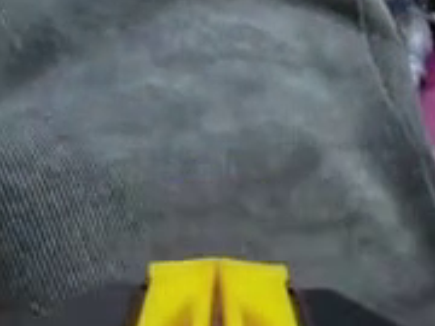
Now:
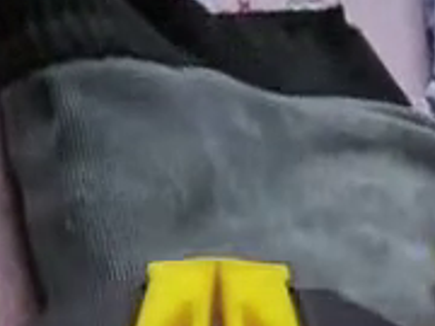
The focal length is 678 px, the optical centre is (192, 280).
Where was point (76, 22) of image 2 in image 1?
out of view
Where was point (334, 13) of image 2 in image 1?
out of view
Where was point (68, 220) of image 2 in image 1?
out of view
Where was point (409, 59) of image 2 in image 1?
out of view
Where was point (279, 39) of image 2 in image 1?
out of view
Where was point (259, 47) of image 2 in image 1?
out of view
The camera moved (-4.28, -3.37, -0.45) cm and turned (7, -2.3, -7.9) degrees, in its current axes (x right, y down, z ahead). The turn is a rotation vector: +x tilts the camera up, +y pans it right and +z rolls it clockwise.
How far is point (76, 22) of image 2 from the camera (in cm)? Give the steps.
Same point in image 1: out of view, so can't triangulate
Estimated depth ≈ 24.9 cm
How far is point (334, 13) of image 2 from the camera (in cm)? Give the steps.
Same point in image 1: out of view, so can't triangulate
Estimated depth ≈ 44.0 cm
